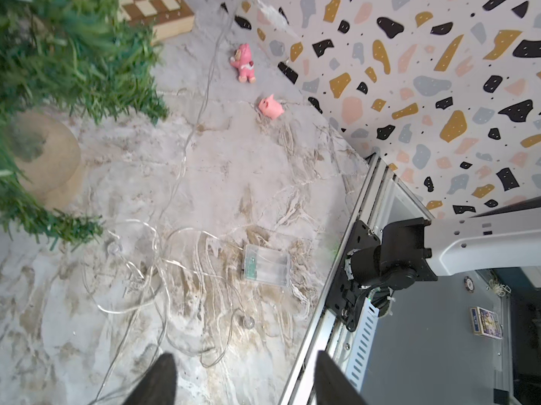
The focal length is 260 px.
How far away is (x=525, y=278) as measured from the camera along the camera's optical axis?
76.0cm

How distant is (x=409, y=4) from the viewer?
0.489m

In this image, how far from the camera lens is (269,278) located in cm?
38.9

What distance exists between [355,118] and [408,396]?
550 mm

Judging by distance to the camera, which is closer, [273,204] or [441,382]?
[273,204]

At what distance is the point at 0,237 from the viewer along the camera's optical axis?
0.796 ft

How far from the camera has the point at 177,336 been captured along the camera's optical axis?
301 mm

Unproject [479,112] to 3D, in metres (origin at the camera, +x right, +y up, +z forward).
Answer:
(0.400, 0.161, 0.548)

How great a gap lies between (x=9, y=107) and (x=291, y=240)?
1.247 ft

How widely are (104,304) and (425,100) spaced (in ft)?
2.165

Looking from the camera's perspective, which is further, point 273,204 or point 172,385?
point 273,204

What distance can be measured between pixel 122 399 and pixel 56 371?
73 mm

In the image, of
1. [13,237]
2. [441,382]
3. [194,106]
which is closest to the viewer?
[13,237]

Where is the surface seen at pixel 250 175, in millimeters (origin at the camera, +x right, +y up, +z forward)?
(-37, 43, 452)

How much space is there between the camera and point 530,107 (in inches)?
20.27

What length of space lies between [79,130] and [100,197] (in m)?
0.093

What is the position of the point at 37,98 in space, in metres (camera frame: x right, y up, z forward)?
(-0.150, 0.063, 0.155)

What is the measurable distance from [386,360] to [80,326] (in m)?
0.493

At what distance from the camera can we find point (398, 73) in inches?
22.00

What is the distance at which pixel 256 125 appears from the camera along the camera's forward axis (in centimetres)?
50.1

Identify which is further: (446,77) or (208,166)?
(446,77)

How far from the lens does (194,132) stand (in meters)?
0.419

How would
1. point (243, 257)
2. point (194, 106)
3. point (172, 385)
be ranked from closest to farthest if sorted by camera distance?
point (172, 385), point (243, 257), point (194, 106)
